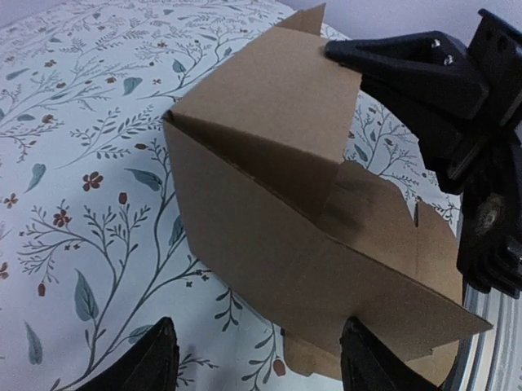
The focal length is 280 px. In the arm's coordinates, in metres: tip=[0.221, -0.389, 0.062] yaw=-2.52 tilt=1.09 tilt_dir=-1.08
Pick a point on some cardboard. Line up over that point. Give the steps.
Cardboard: pixel (316, 239)
Going straight down, the gripper lands at: (232, 347)
Offset right in the image ≈ 0.008 m
Offset up in the image ≈ 0.024 m
Image right, in the arm's axes = (cos(yaw), sin(yaw)) = (cos(-2.52), sin(-2.52)) = (-0.813, -0.582)
Image up, in the arm's axes = (-sin(yaw), cos(yaw)) = (0.582, -0.813)
Move = offset right × image right + offset up × image up = 0.008 × (-0.813, -0.582) + 0.024 × (0.582, -0.813) = (0.007, -0.024) m
New position = tip + move = (0.221, -0.389) + (0.007, -0.024) = (0.228, -0.413) m
Distance to move = √(0.007² + (-0.024)²) = 0.025 m
Lined up before moving (within 0.02 m)? 0.025 ≥ 0.02, so no
